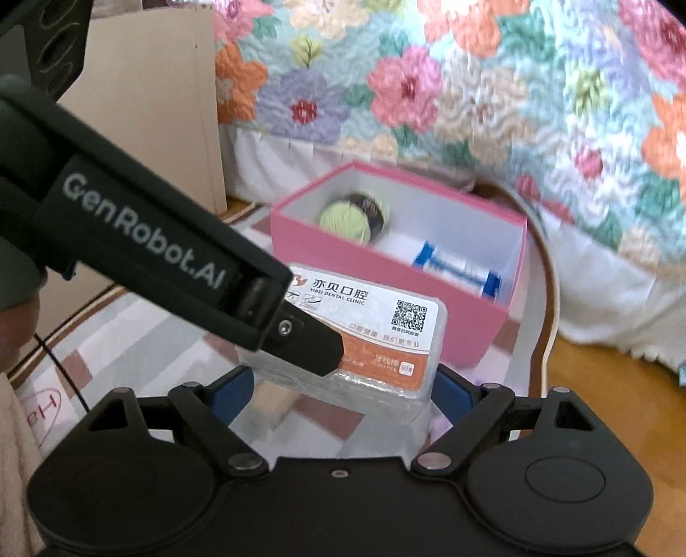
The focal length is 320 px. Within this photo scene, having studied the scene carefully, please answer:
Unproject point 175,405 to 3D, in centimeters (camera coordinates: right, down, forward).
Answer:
(-4.4, 2.9, 7.6)

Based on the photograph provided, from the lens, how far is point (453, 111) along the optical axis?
0.37 metres

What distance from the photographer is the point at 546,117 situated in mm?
277

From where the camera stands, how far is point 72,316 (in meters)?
0.35

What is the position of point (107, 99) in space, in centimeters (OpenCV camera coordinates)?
(-28.7, -24.7, 26.3)

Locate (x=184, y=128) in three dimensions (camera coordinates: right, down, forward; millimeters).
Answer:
(-231, -254, 392)

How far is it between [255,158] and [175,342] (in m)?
0.36

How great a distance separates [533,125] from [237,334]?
0.40m

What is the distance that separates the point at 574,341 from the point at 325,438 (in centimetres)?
37.3

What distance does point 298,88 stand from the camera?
44.6 cm

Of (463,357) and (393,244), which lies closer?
(463,357)

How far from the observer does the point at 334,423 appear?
0.965 feet

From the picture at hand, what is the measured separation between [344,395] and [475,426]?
0.06 metres

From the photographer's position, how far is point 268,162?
0.53 metres

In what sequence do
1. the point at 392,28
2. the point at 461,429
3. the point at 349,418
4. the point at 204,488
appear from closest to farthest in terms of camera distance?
the point at 204,488
the point at 461,429
the point at 349,418
the point at 392,28

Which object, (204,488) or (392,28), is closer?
(204,488)

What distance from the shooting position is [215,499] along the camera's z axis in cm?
4.6

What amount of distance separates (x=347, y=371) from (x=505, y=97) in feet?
1.25

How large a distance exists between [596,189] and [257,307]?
1.326ft

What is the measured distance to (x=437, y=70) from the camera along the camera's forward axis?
0.34 meters

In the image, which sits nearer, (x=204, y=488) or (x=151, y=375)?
(x=204, y=488)

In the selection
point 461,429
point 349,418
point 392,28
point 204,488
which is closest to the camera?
point 204,488

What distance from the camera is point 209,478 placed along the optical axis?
5.0 centimetres
